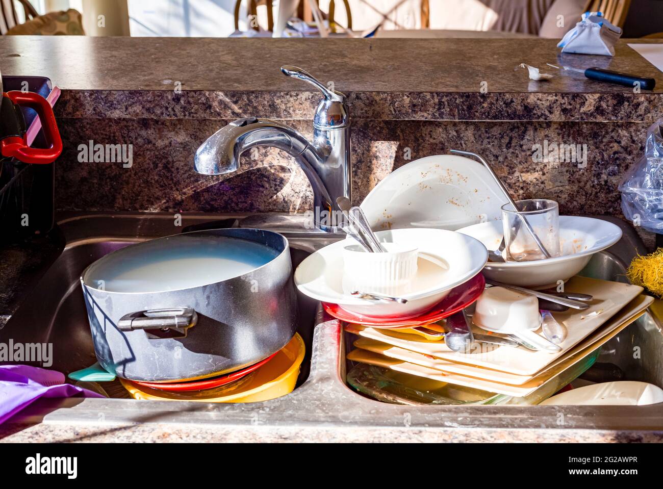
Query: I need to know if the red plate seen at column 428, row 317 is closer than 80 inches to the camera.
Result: yes
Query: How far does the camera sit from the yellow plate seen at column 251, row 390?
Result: ~44.7 inches
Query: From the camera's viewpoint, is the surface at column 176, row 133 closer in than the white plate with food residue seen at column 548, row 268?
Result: no
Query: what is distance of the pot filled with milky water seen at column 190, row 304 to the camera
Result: ~41.5 inches
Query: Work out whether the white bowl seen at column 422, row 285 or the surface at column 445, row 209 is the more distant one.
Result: the surface at column 445, row 209
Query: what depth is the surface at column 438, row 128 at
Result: ~54.4 inches
